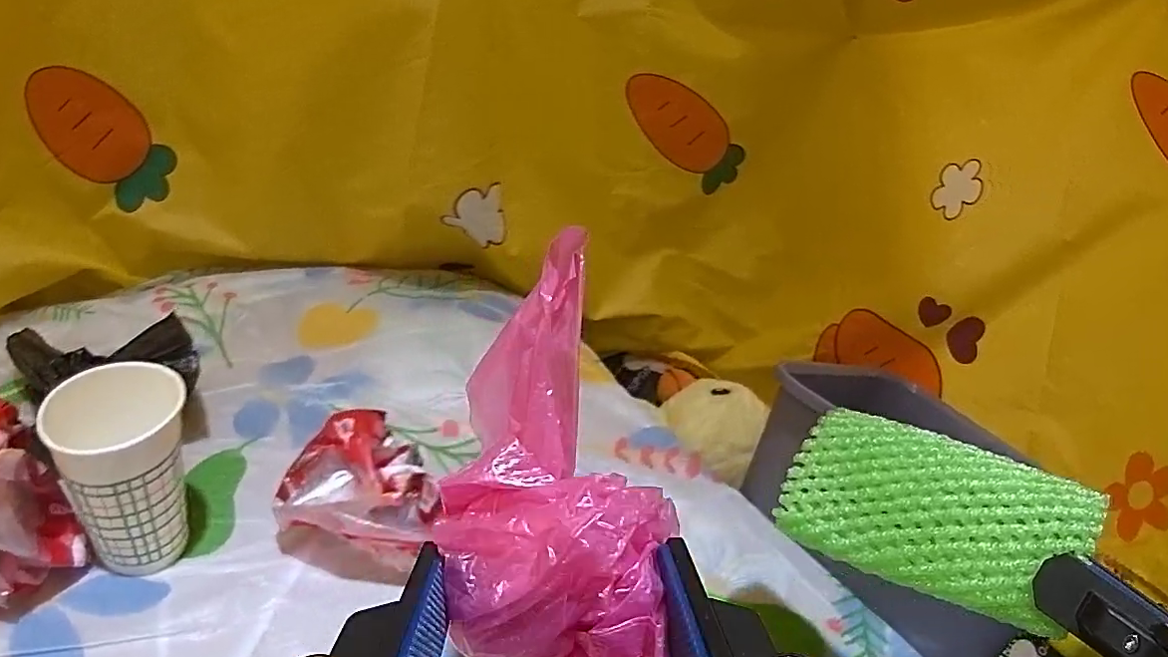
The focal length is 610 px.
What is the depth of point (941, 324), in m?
0.527
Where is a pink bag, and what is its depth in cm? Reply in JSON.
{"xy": [552, 582], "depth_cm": 10.0}
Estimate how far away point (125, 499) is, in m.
0.198
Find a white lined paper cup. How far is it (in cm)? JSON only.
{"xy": [110, 425], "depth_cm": 21.0}
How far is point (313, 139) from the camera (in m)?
0.408
